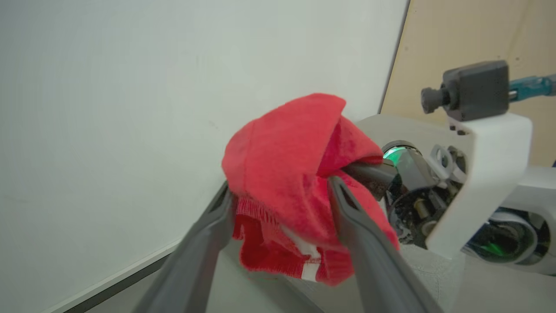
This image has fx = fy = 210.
**Tell me if the point at column 507, row 35 is nearer to the camera than 200 centimetres.**
Yes.

**Between the point at column 46, row 249 and the point at column 155, row 257, which is further from where the shot was taken?**
point at column 155, row 257

**How much is the distance from the point at column 46, row 249 to the point at column 466, row 47 in cm?**
179.4

**how about the point at column 466, row 47, is it farther than 50 centimetres from the camera**
Yes.

**Depth estimate for the point at column 376, row 34, please. Give it in cm.**
113.4

